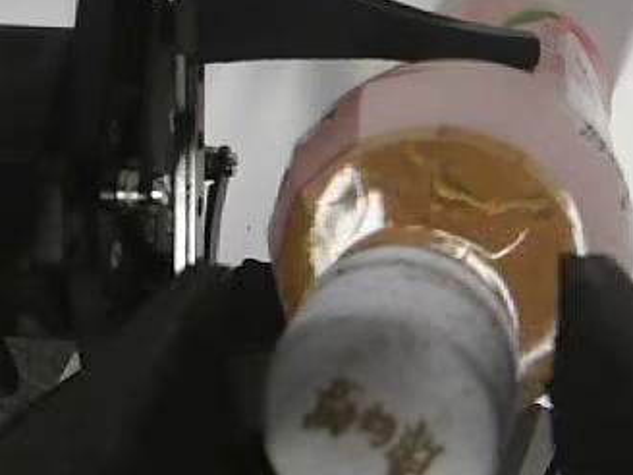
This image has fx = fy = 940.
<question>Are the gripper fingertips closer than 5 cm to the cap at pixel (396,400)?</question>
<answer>yes</answer>
